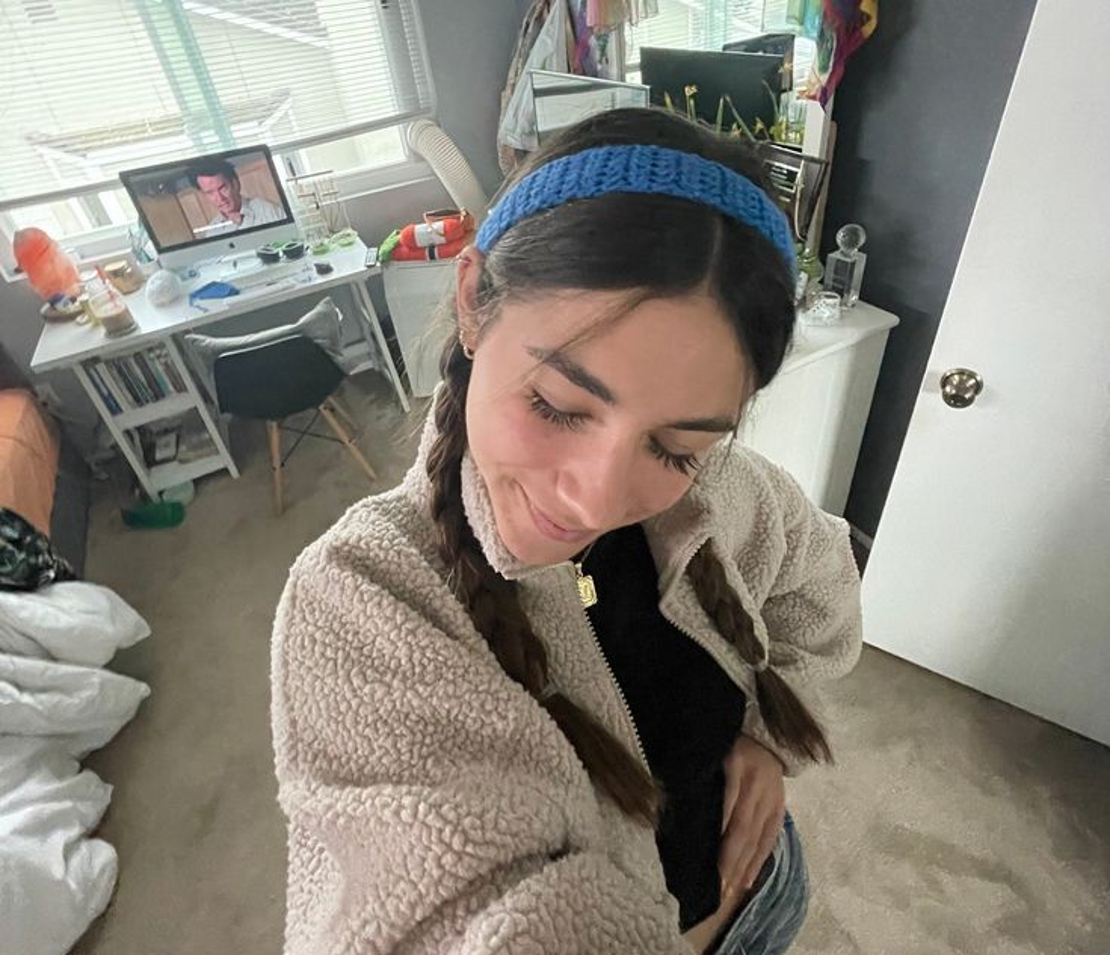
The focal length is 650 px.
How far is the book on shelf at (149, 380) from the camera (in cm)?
235.4
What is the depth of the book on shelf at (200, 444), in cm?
256.4
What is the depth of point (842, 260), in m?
1.46
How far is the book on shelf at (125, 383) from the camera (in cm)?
232.0
